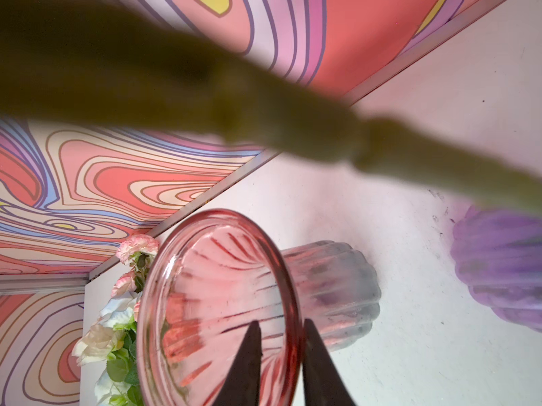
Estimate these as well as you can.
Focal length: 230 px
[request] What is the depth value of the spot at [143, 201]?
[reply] 45.8 centimetres
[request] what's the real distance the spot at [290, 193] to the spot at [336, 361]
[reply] 21.0 centimetres
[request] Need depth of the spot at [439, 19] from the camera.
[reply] 28.1 centimetres
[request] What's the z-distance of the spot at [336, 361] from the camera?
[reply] 26.4 centimetres
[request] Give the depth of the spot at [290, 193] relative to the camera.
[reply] 34.7 centimetres
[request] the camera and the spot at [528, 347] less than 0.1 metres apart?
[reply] nope
